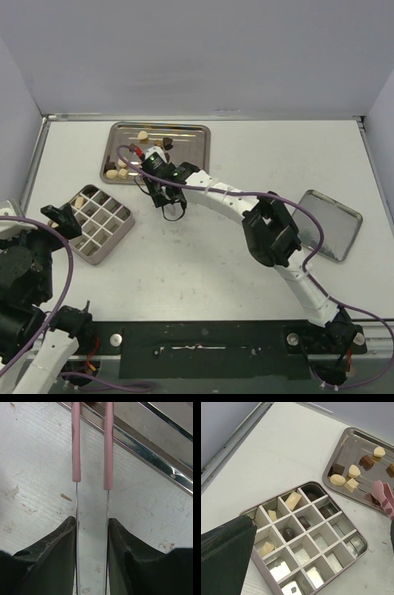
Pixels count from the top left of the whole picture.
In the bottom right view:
- Give the depth of point (385, 555) relative to the camera. (Unit: cm) No need to be exact. Use a full sentence.
- In this image, the depth of point (385, 555) is roughly 47cm.
- What's the distance to point (380, 531) from the camera position? (Unit: cm) No need to be exact. Use a full sentence.
- Along the camera's viewing axis, point (380, 531) is 50cm out.
- which one closer to camera, the compartment box at (344, 549) or point (240, 499)? Use a full sentence.
- Of the compartment box at (344, 549) and point (240, 499), nearest the camera position is the compartment box at (344, 549).
- Of the steel tray at (351, 448) and point (258, 505), which has the smaller depth? Use a full sentence.
- Of the steel tray at (351, 448) and point (258, 505), nearest the camera position is point (258, 505).
- how far away is point (262, 411) from the camera in this shot
(Unit: cm) No need to be exact. Use a full sentence.
- Along the camera's viewing axis, point (262, 411) is 67cm out.
- Say the depth of point (343, 455). (Unit: cm) No need to be exact. Use a full sentence.
- From where the picture was taken, point (343, 455) is about 62cm away.
- How far away from the viewer does point (276, 481) sit? (Unit: cm) No need to be exact. Use a full sentence.
- The camera is separated from point (276, 481) by 53cm.
